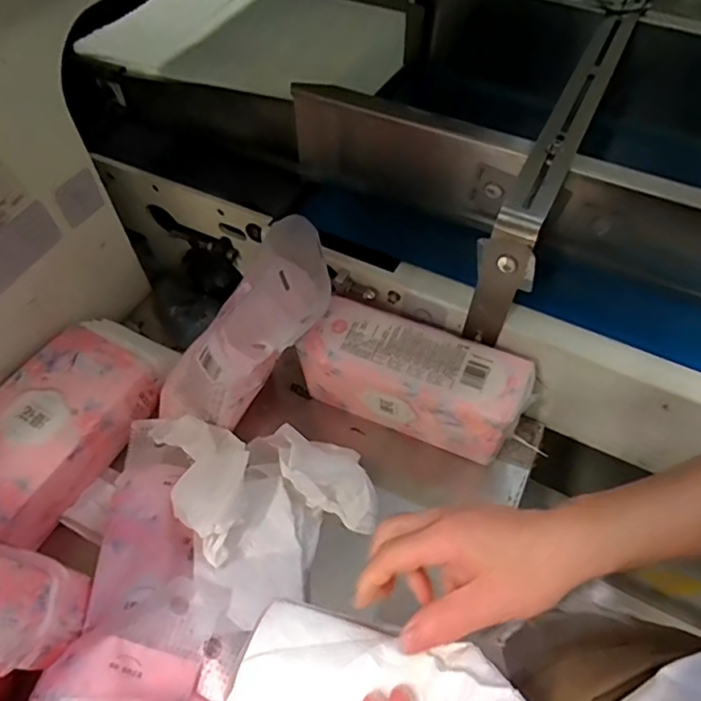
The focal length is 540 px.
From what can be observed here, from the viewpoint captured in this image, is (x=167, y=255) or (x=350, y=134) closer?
(x=350, y=134)

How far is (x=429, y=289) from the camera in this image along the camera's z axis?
2.047ft

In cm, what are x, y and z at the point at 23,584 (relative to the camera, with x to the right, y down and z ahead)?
(-26.0, 18.6, 42.8)

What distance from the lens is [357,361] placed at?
0.605 metres

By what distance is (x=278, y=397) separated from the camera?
754 millimetres

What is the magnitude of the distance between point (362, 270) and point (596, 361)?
0.282 meters

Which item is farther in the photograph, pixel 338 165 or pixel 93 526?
pixel 338 165

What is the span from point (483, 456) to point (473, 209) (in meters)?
0.297

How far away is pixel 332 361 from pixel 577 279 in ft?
0.987

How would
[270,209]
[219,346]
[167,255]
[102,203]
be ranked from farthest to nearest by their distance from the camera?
[167,255]
[270,209]
[102,203]
[219,346]

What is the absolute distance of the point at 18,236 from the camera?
58.8cm

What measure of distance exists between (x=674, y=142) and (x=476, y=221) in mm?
380

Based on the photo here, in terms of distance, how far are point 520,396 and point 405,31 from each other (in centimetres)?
60.0

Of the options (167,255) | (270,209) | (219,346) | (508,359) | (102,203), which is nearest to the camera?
(219,346)

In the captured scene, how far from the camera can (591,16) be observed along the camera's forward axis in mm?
706

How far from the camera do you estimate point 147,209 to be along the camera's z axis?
79.1 cm

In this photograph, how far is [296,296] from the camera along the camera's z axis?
49.3 centimetres

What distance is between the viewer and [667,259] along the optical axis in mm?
585

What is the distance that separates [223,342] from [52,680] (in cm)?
31.7

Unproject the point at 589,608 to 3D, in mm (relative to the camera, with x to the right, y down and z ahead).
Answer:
(175, 190, 394)

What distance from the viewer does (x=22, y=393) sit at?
0.627m

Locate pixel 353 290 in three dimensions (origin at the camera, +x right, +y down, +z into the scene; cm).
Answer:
(0.3, -7.3, 65.1)

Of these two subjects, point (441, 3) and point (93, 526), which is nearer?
point (93, 526)
